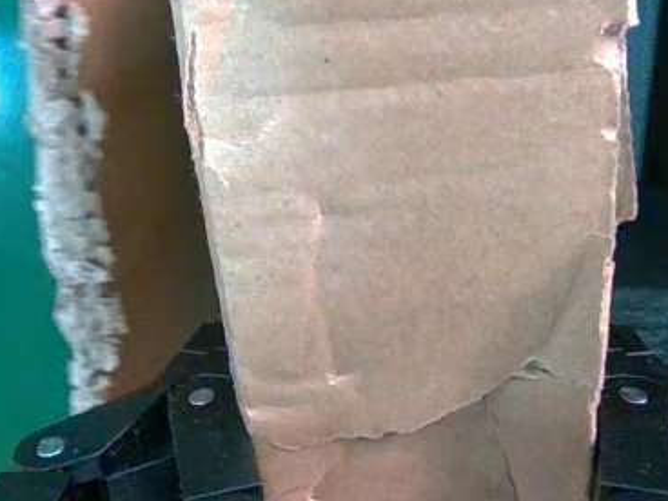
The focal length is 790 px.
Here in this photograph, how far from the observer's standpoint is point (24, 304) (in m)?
1.173

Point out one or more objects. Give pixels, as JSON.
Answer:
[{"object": "small cardboard box", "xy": [412, 162]}]

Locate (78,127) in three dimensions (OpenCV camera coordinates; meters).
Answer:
(-0.070, -0.034, 0.221)

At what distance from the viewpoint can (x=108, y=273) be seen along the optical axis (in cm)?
23.9

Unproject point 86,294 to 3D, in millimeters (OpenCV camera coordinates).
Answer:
(-75, 14, 241)

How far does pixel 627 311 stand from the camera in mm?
361

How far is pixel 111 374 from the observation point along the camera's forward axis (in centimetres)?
24.4

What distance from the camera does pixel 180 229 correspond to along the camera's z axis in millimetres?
275

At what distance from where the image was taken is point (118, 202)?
239mm

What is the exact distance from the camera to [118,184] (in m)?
0.238

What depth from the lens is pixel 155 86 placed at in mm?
249
